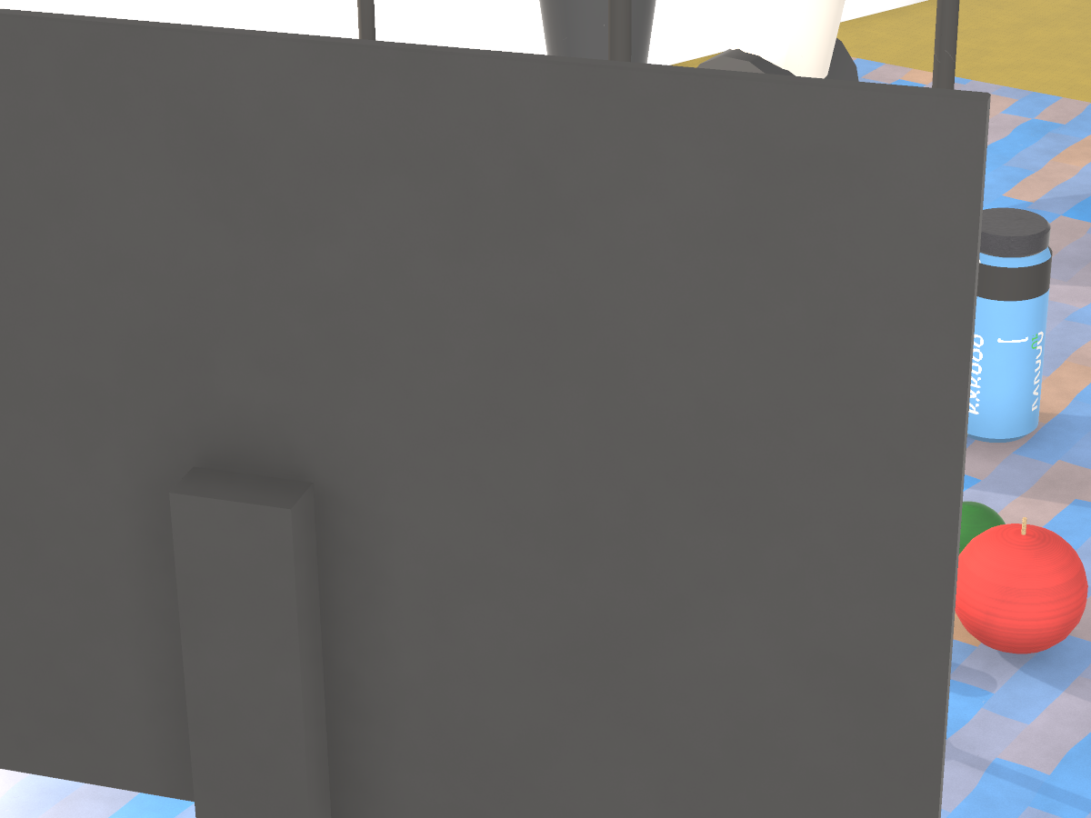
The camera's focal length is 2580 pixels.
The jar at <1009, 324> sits 170.0 cm from the camera.
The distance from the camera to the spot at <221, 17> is 436.9 cm.
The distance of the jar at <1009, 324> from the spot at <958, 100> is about 77.8 cm.
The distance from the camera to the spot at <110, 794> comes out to 137.6 cm.
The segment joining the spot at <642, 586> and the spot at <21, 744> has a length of 32.6 cm.
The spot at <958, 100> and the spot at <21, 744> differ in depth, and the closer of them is the spot at <958, 100>.
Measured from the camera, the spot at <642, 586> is 106.7 cm away.
